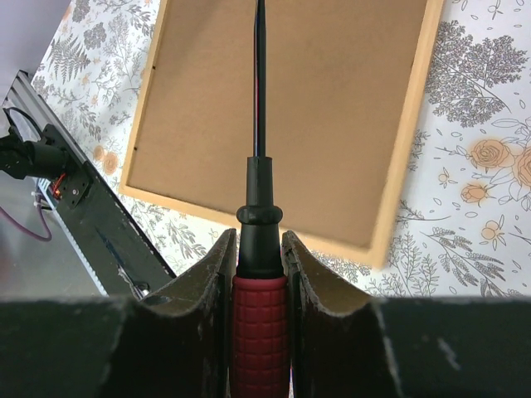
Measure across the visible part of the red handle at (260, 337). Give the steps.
Actual size: about 1.8 cm
Edges: (232, 337), (288, 337)
Size in pixels = 288 - 232 = 56 px
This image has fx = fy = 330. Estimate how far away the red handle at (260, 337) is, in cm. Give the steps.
Distance = focal length * actual size / size in pixels = 330 * 1.8 / 56 = 10.6 cm
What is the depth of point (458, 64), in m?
0.319
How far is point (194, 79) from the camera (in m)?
0.475
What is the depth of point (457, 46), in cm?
32.1
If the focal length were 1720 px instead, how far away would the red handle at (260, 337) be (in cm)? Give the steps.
Distance = focal length * actual size / size in pixels = 1720 * 1.8 / 56 = 55.3 cm
